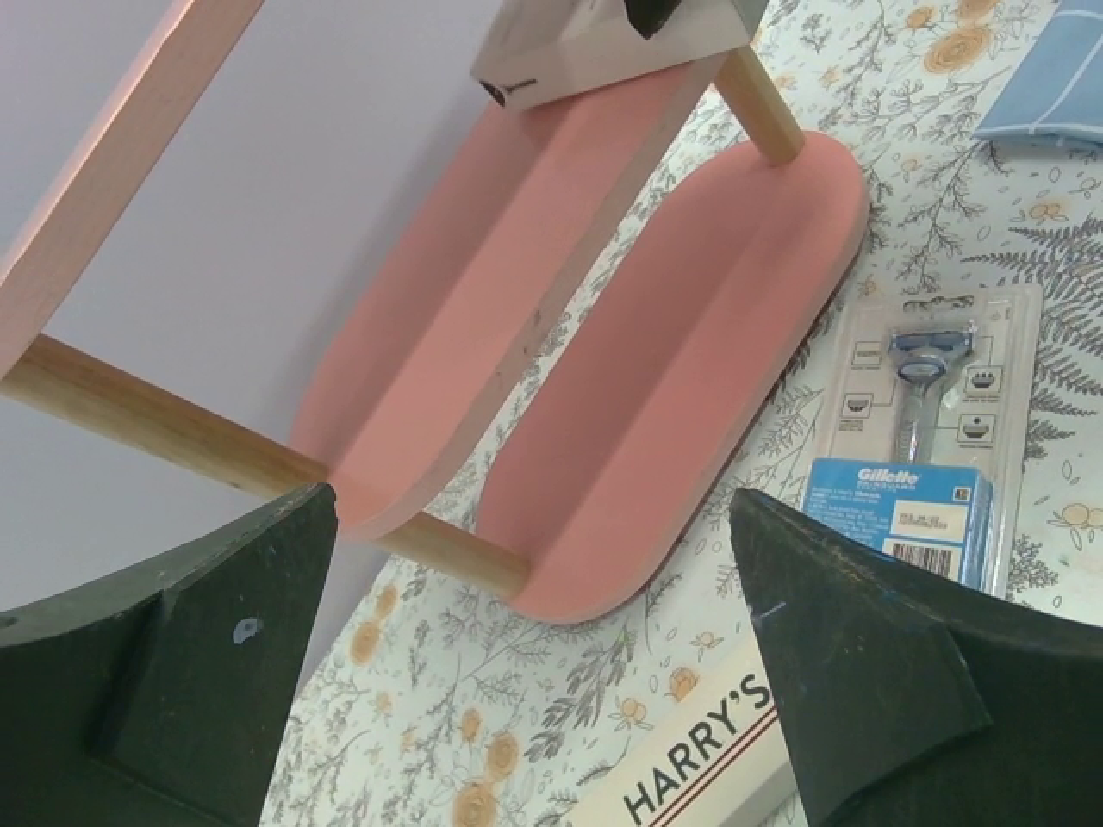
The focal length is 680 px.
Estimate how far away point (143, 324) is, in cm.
47.0
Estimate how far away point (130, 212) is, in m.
0.441
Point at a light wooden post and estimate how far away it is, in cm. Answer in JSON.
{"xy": [745, 85], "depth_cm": 43.0}
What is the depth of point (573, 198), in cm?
32.4
